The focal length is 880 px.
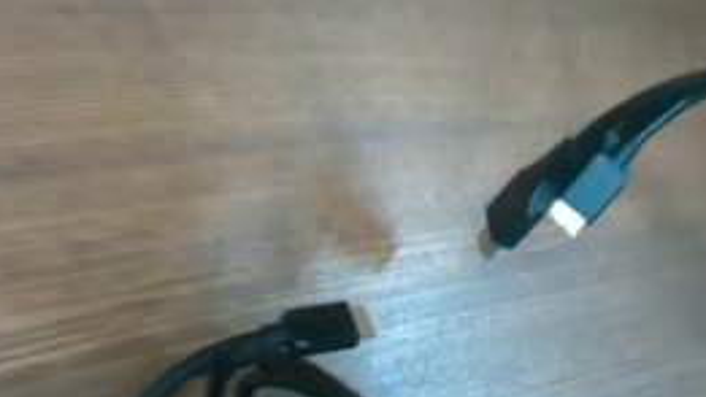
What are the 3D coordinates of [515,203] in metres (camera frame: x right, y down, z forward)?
(0.053, 0.002, 0.285)

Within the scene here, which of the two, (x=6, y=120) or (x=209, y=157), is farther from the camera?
(x=209, y=157)

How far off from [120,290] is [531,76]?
0.213m

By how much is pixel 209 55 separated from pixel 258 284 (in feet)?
0.253

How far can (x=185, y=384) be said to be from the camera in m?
0.266

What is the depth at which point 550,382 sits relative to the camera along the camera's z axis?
363 millimetres

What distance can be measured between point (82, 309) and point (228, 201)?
6.0 centimetres

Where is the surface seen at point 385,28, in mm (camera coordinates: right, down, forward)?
(13, -65, 345)

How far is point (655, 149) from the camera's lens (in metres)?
0.441

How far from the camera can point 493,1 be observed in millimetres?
386

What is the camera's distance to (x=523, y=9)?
39.7 centimetres

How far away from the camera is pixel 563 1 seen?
16.37 inches

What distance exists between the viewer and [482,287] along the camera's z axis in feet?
1.146

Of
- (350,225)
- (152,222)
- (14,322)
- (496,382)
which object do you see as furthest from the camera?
(496,382)

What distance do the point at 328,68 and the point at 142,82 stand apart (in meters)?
0.073

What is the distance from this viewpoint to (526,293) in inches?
14.33

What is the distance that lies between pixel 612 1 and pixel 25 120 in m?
0.300

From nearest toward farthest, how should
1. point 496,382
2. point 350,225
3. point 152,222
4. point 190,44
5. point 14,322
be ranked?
point 14,322 → point 152,222 → point 190,44 → point 350,225 → point 496,382

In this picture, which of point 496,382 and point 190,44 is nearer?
point 190,44

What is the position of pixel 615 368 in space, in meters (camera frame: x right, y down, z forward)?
(0.120, 0.078, 0.391)

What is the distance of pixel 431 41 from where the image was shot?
14.12 inches

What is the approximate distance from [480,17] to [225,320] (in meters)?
0.179

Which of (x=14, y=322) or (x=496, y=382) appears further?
(x=496, y=382)
